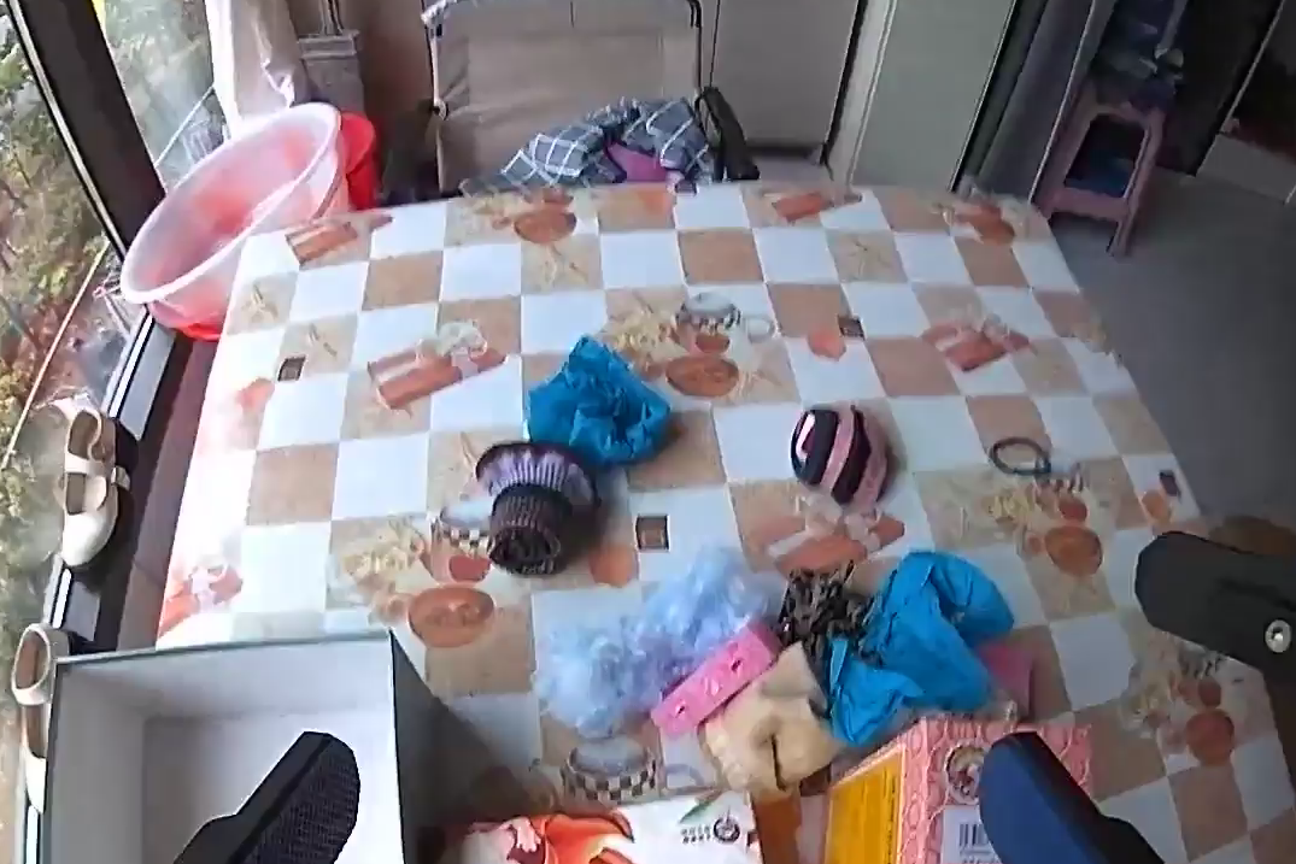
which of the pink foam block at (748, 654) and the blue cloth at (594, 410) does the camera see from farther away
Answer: The blue cloth
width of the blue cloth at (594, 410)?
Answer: Approx. 7.4 cm
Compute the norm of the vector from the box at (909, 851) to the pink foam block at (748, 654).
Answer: Approx. 12.9 cm
